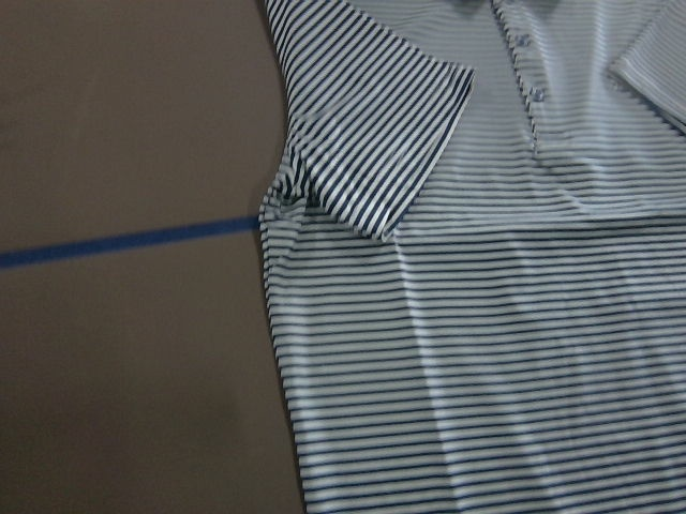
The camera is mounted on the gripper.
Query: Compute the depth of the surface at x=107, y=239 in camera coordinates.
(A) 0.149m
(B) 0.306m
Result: B
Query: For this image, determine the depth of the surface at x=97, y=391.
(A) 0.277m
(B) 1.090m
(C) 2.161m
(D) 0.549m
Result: A
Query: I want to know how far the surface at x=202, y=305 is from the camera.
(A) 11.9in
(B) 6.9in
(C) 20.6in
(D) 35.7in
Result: A
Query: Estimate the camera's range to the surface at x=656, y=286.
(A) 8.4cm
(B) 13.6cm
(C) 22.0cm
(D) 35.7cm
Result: D
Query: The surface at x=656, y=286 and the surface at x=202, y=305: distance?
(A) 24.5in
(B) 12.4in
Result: B
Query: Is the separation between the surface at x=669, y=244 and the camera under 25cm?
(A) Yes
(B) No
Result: B
